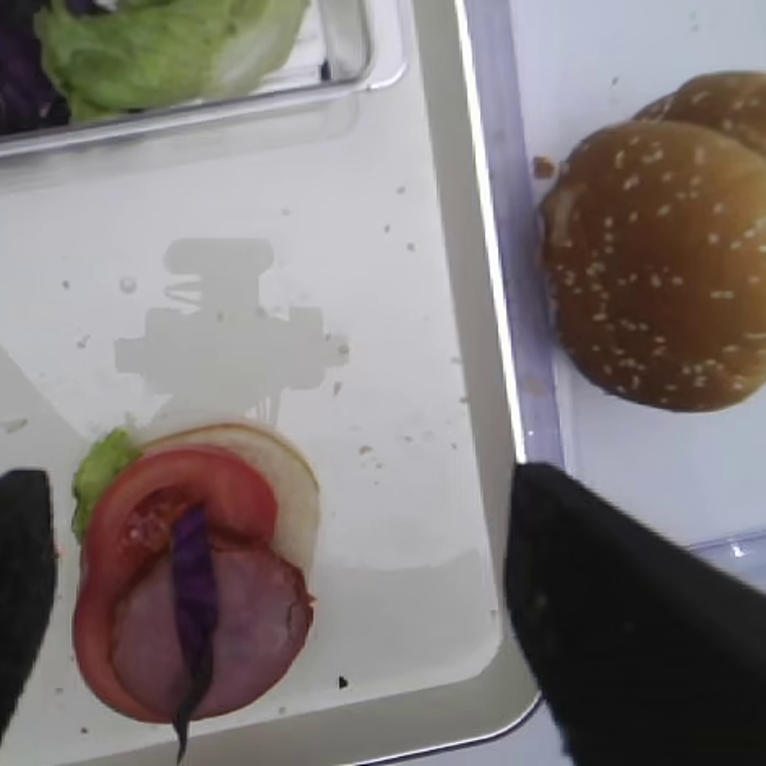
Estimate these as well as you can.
Along the gripper's own axes, the cabbage near (190, 611) is offset from the fingertips by 3cm to the left, 10cm down and 10cm forward.
To line the gripper up with the tray near (437, 525), it should move 6cm to the right and 10cm down.
The z-distance from the camera to the tray near (437, 525) is 30cm.
